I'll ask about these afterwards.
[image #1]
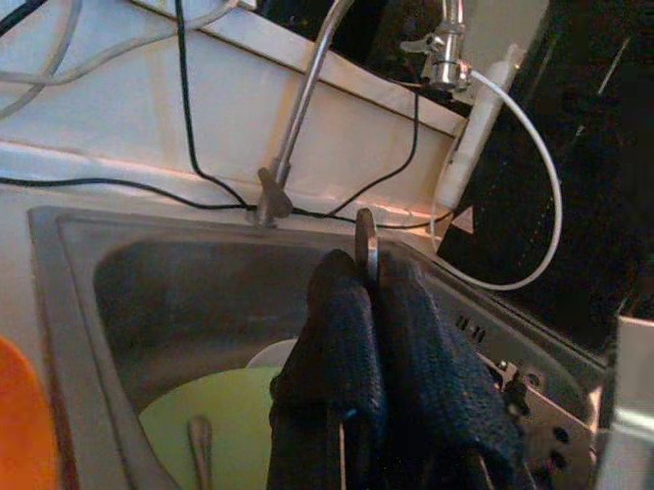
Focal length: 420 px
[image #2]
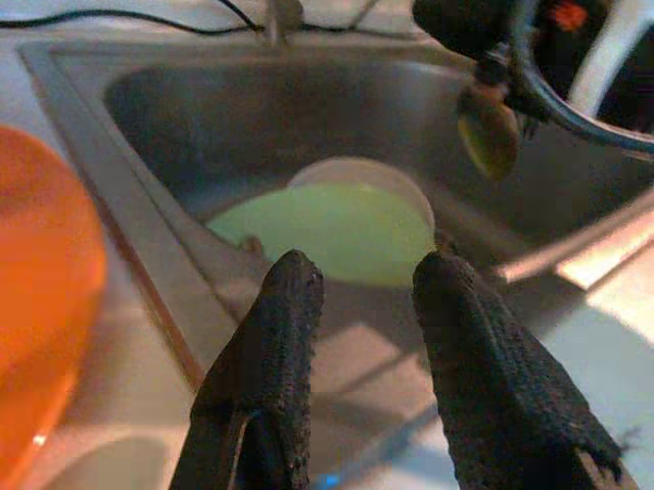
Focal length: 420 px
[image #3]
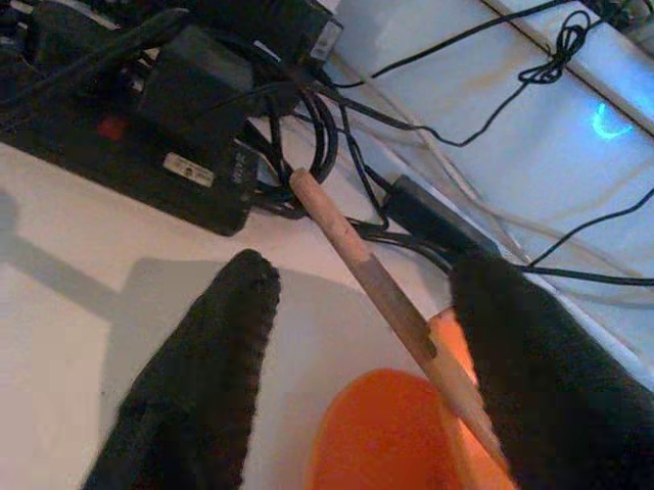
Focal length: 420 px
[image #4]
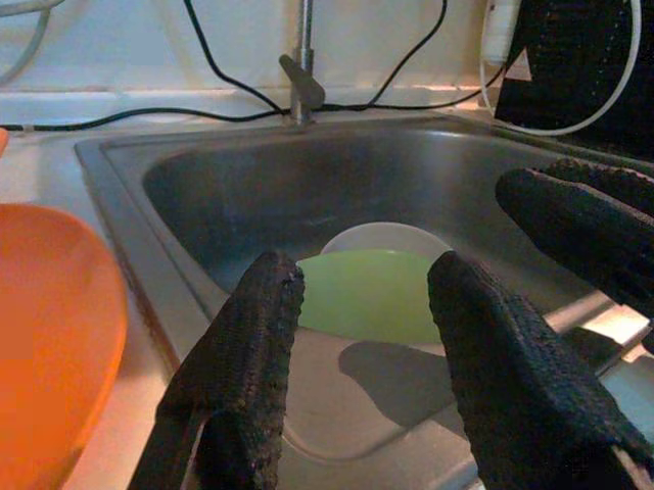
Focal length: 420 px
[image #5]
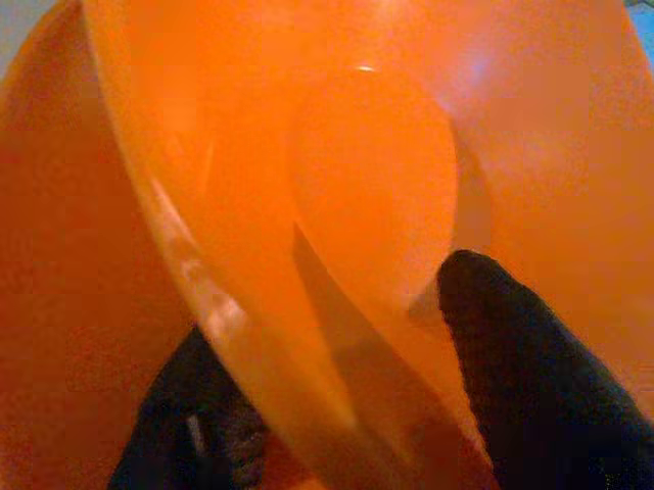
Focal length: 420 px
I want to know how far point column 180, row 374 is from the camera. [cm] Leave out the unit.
6.5
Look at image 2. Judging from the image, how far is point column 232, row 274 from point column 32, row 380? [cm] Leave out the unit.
7.5
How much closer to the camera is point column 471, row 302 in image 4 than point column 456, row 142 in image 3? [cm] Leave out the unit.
35.8
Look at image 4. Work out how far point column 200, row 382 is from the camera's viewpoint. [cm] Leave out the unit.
6.4
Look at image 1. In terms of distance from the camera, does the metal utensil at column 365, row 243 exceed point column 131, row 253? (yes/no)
No
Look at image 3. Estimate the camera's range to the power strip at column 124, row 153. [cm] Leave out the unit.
19.3
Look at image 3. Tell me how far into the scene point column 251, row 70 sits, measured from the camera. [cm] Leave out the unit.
21.6
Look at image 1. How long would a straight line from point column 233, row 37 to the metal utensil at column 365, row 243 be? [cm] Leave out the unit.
45.1
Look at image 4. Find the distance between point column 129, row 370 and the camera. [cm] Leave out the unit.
15.1
